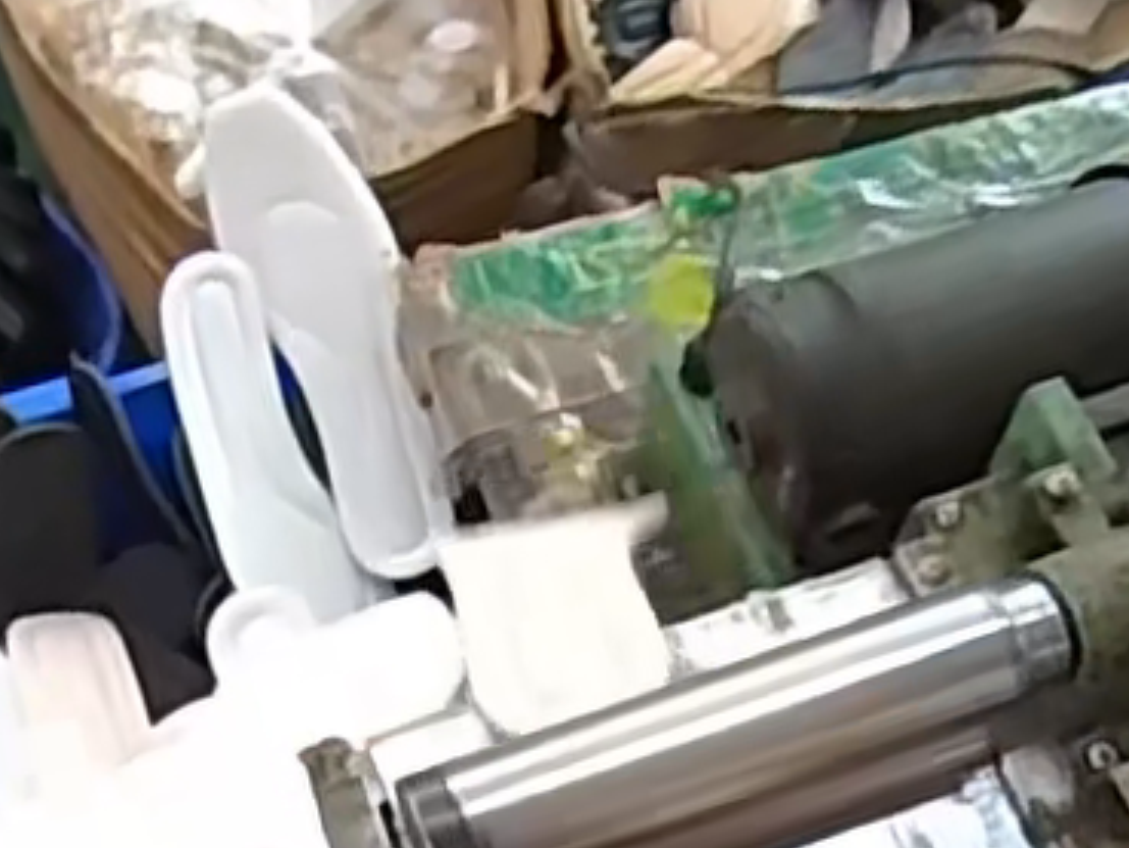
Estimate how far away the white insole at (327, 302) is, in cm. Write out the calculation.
Endpoints: (230, 95), (436, 555)
Actual size ≈ 25.8 cm
Apparent size = √((436 - 230)² + (555 - 95)²) = 504 px
Focal length ≈ 1740 px
Distance = focal length · actual size / apparent size = 1740 · 25.8 / 504 = 89.1 cm
